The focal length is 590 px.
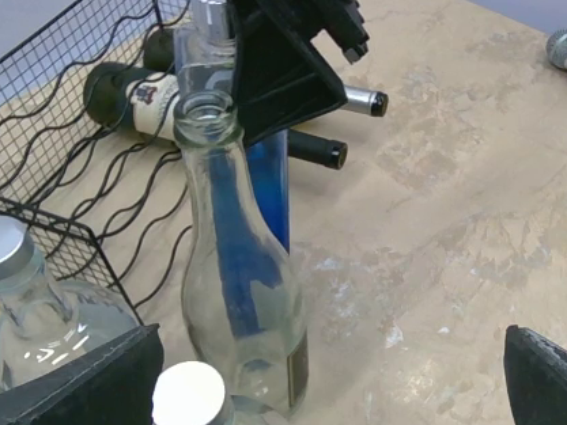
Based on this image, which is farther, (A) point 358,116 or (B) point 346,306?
(A) point 358,116

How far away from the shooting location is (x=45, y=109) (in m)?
0.757

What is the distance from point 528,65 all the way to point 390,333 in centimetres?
47.4

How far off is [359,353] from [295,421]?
8.2 cm

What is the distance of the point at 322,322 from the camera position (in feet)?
1.761

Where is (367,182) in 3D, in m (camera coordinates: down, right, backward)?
(-0.033, 0.095, -0.650)

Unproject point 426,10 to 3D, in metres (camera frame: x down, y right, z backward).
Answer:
(-0.309, 0.219, -0.883)

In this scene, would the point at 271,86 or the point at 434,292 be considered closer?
the point at 271,86

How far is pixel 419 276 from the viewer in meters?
0.563

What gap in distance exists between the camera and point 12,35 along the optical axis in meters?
0.779

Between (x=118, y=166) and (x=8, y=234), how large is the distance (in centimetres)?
38.4

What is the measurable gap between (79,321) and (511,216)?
1.456 ft

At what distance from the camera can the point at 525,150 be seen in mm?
673

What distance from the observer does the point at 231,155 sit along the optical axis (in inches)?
11.27

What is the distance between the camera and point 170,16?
2.791 ft

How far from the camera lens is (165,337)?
538 mm

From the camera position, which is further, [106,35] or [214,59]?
[106,35]

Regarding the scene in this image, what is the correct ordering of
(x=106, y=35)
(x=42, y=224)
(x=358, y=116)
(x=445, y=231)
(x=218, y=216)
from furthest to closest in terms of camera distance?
1. (x=106, y=35)
2. (x=358, y=116)
3. (x=445, y=231)
4. (x=42, y=224)
5. (x=218, y=216)

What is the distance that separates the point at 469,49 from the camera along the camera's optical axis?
81.1 cm

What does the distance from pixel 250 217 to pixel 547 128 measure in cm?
51.8

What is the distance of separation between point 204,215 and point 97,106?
409 mm

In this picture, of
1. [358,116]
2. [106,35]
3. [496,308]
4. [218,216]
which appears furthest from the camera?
[106,35]

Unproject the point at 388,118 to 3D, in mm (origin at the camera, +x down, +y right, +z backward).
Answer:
(-116, 131, -720)
